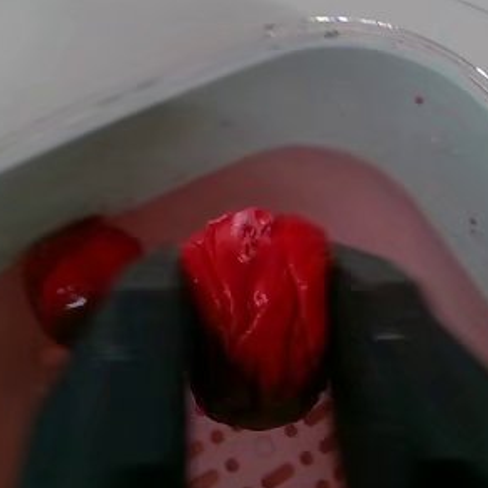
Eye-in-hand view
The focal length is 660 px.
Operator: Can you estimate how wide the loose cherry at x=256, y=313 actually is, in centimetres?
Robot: 1.6 centimetres
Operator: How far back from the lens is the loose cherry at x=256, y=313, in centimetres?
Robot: 7.8 centimetres
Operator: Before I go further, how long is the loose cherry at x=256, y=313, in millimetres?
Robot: 29 millimetres
